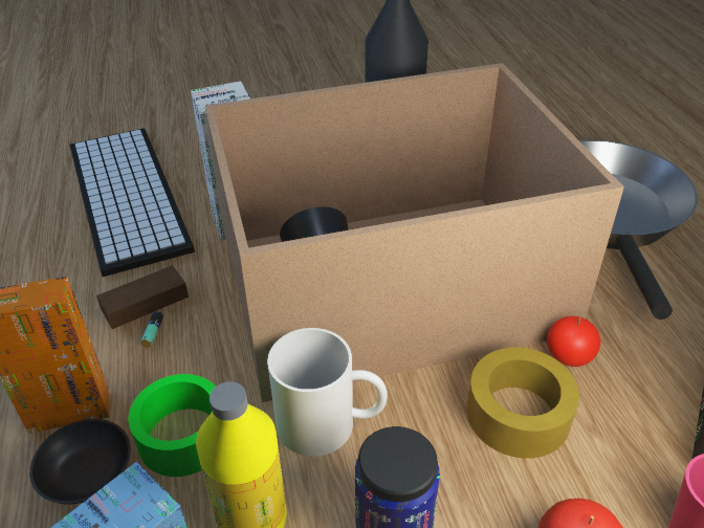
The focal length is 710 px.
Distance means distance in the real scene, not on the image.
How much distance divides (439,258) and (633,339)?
306 mm

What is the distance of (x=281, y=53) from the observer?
4.906 feet

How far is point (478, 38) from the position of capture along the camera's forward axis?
1539 mm

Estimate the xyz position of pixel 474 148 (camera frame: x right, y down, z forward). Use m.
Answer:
(0.176, -0.167, 1.025)

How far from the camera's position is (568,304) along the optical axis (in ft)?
2.758

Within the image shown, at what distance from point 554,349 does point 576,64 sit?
82.1cm

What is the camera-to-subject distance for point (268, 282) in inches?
27.32

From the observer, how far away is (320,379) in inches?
31.37

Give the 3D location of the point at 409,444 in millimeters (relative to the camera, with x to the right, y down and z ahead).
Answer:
(51, 160, 631)

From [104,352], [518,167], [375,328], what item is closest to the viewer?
[375,328]

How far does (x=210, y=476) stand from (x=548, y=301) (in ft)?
1.428

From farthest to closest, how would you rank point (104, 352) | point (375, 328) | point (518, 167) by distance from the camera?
point (518, 167) > point (104, 352) > point (375, 328)

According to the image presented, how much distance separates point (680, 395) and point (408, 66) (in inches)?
21.11

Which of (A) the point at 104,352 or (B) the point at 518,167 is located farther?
(B) the point at 518,167

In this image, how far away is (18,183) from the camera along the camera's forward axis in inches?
45.07

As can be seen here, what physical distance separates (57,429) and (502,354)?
1.648ft

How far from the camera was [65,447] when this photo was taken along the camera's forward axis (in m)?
0.753

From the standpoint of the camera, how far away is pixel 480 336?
0.836 m

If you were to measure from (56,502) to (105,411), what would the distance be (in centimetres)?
12.0

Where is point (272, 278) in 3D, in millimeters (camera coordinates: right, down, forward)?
(-77, 14, 692)

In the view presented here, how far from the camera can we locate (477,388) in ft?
2.495
